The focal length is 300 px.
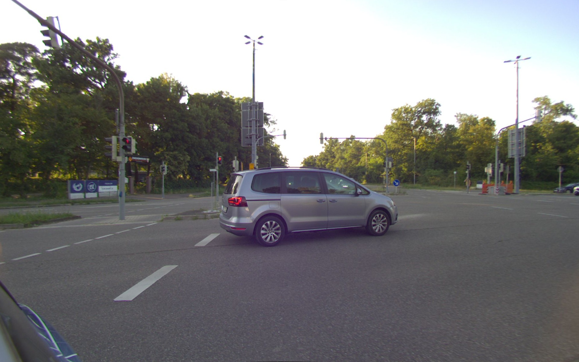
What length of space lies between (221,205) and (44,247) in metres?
4.22

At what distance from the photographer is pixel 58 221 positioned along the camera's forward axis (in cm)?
1075

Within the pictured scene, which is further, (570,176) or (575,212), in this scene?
(570,176)

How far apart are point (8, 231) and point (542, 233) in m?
14.9

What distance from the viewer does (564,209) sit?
1411 centimetres

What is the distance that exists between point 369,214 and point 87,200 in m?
26.9

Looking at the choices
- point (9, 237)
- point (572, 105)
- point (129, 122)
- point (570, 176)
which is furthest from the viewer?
point (572, 105)

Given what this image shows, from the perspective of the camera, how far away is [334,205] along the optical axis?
7.04 meters

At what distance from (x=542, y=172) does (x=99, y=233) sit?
209 ft

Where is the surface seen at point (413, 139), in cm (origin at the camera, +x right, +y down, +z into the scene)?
(2912, -887, 6797)

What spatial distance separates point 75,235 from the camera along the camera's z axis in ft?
27.1

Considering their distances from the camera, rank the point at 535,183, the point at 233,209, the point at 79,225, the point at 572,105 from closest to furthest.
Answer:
the point at 233,209 < the point at 79,225 < the point at 535,183 < the point at 572,105

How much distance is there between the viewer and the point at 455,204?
16700 mm

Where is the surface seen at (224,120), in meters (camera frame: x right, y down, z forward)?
(-10.00, -9.49, 49.76)

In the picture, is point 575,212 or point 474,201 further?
point 474,201

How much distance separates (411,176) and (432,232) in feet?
207

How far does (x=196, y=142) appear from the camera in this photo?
39.5 meters

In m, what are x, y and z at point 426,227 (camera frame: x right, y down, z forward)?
(4.11, 1.35, 8.74)

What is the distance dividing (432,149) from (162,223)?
64025mm

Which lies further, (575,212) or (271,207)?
(575,212)

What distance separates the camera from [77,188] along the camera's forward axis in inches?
1034

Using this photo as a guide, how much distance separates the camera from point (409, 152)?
73.9 m

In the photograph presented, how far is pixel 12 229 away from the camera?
370 inches
